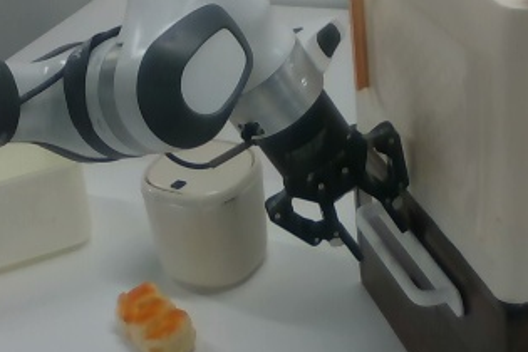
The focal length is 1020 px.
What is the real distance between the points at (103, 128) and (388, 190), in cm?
28.7
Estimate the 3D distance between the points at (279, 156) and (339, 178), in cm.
7.0
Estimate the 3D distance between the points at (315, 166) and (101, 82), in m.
0.210
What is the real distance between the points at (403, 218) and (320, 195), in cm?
9.4
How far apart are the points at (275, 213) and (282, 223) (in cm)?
1.3
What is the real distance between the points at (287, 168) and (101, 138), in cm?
17.6
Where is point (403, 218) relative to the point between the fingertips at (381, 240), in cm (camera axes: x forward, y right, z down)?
-1.7, 1.8, -2.0
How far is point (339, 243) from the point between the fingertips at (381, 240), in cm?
4.4
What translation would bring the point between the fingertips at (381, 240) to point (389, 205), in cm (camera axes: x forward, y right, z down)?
-3.2, 0.3, -3.3
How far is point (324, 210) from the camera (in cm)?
91.5
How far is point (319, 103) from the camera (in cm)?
85.6
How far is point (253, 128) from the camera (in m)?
0.840
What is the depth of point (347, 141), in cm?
89.0
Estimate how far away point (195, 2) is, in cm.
75.6
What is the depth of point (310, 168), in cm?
86.7
